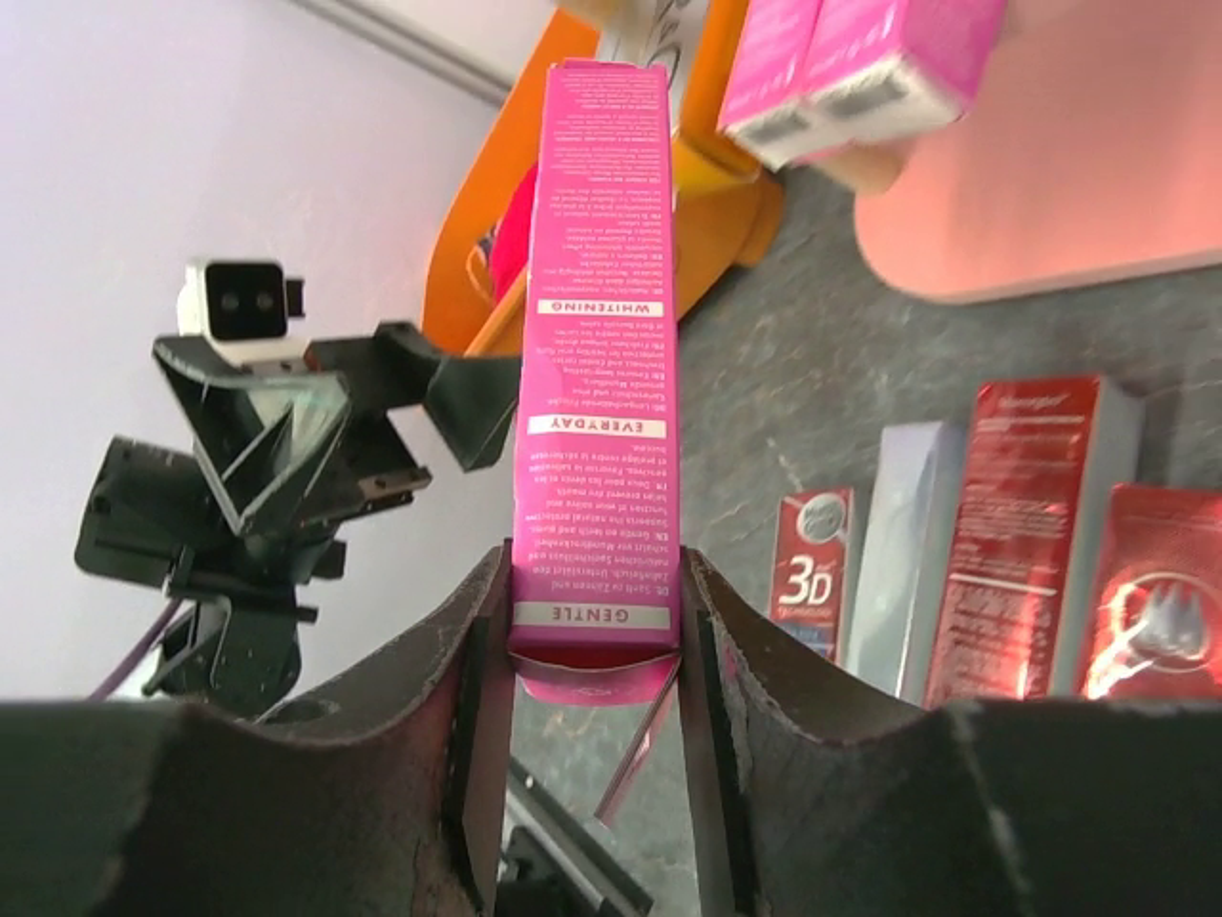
**Question:** In the wrist camera image, does the toothpaste carton located at (x=596, y=459) need to be moved right or left to be at the red carton located at (x=816, y=520)?
**Answer:** Right.

**Question:** Does the toothpaste carton located at (x=596, y=459) lie closer to the camera than the red carton located at (x=816, y=520), or farther from it?
**Answer:** Closer.

**Question:** From what you can see, is the toothpaste carton located at (x=596, y=459) too wide to fit between fingers opened to 1cm? Yes or no?
**Answer:** Yes.

